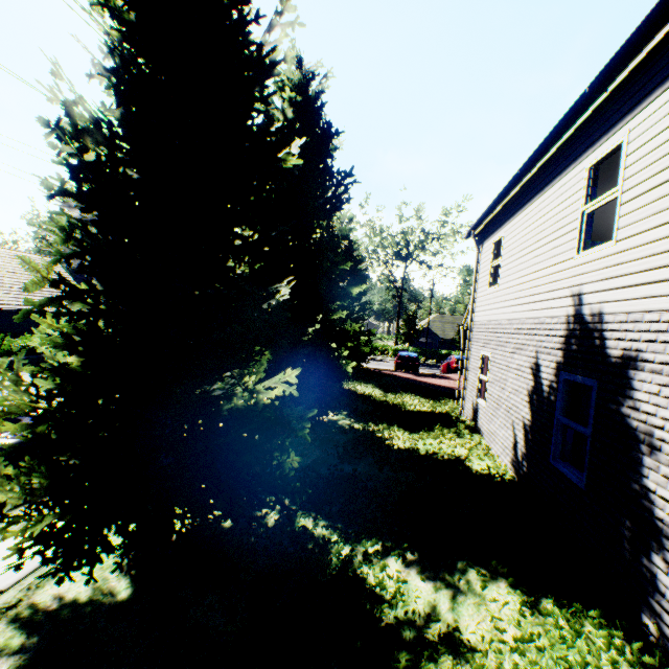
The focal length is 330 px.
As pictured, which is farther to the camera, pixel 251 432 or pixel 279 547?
pixel 279 547

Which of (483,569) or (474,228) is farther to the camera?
(474,228)

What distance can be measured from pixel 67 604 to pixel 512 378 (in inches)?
361

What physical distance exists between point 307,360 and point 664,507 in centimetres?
759

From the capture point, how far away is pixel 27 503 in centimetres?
714

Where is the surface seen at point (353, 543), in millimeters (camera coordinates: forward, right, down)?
(5582, 323, 3480)

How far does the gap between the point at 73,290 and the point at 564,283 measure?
756 centimetres

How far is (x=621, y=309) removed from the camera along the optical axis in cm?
441

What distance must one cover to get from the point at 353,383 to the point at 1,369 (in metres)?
14.6

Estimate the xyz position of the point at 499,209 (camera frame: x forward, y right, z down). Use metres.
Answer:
(9.77, 4.81, -3.65)

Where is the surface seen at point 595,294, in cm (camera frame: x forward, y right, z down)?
(501, 391, -60)

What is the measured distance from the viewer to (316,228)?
9461 mm

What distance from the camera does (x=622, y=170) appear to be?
4.64 m

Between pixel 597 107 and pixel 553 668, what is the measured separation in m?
7.25

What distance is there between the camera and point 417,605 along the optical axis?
4.27 meters

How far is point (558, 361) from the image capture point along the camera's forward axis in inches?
231

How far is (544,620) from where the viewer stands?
370 centimetres

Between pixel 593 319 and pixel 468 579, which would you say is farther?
pixel 593 319

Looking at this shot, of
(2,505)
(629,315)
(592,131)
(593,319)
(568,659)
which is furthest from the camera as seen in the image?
(2,505)

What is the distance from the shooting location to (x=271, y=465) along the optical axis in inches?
261

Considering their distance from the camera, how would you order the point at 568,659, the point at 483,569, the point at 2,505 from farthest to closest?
the point at 2,505 → the point at 483,569 → the point at 568,659

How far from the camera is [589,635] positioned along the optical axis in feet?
11.6

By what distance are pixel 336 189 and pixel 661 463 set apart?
373 inches
